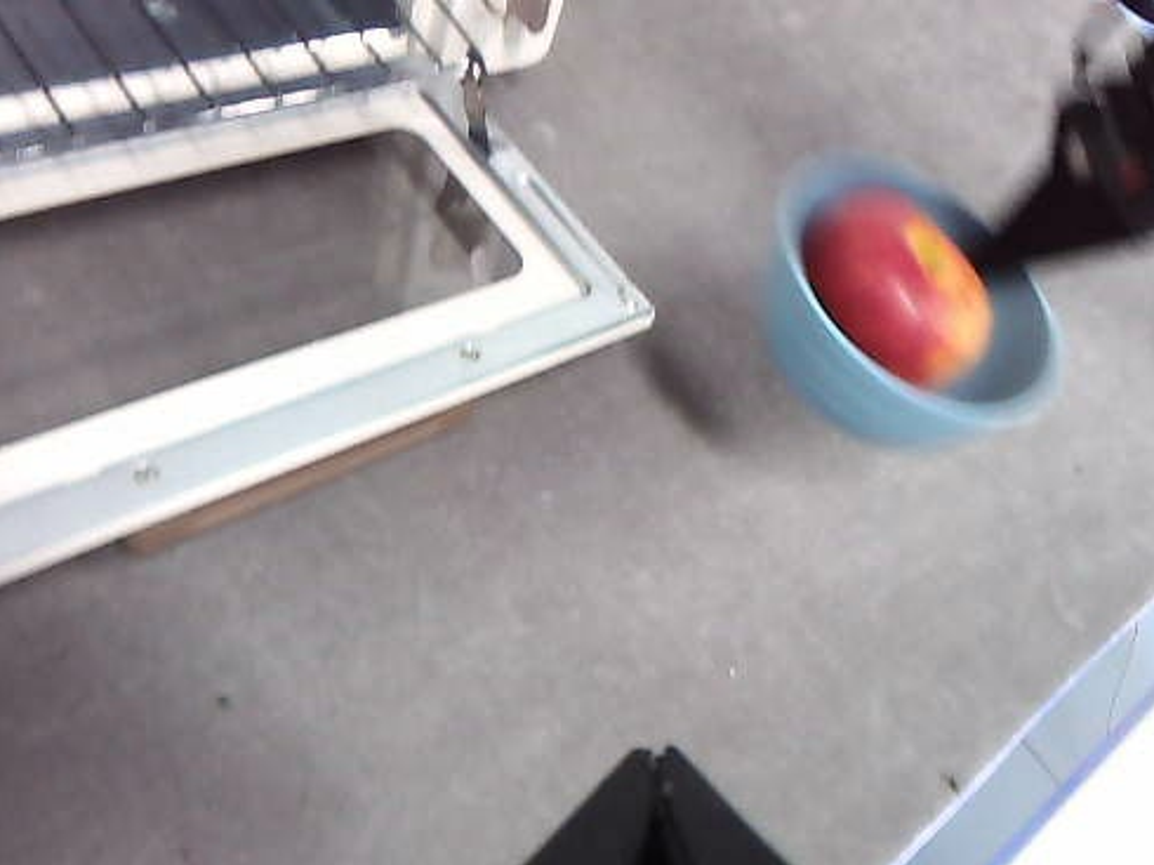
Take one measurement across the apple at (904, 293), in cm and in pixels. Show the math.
Actual size ≈ 8.8 cm
Endpoints: (821, 210), (974, 363)
Apparent size = sqrt((974 - 821)^2 + (363 - 210)^2) = 216 px
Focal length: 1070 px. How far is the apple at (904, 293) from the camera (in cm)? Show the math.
Distance = focal length * actual size / apparent size = 1070 * 8.8 / 216 = 43.6 cm
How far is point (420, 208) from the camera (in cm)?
48.1
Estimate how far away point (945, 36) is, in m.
0.71
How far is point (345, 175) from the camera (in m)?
0.47
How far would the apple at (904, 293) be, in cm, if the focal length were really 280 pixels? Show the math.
Distance = focal length * actual size / apparent size = 280 * 8.8 / 216 = 11.4 cm
